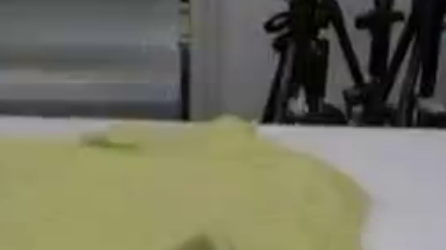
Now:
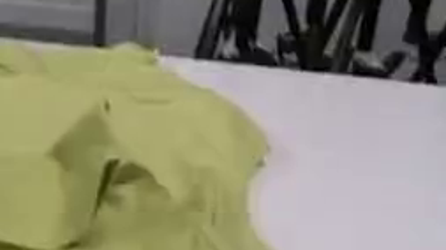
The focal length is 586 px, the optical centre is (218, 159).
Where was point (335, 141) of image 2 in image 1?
[424, 189]
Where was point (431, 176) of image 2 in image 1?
out of view
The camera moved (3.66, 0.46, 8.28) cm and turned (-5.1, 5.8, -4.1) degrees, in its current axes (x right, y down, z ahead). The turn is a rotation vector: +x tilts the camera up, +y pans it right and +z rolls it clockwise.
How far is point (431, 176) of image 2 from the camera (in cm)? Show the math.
Same point in image 1: out of view, so can't triangulate
Estimated depth ≈ 37.5 cm
